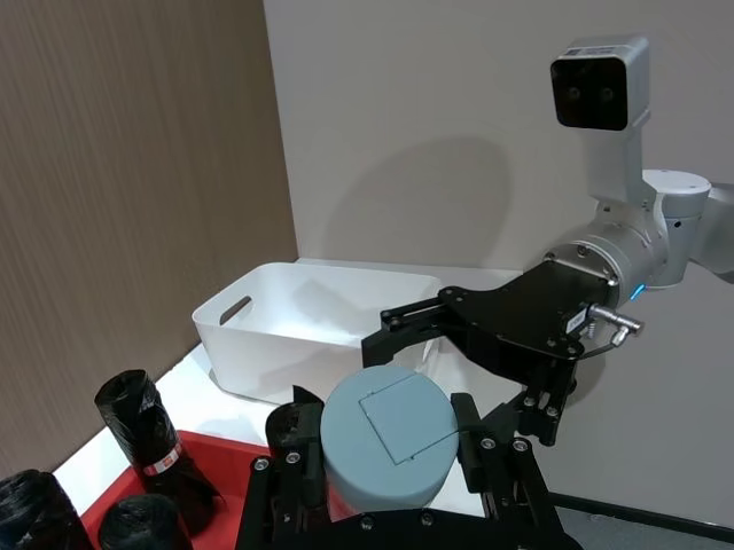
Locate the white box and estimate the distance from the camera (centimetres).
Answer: [271, 345], 52.0 centimetres
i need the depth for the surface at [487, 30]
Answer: 73.7 centimetres
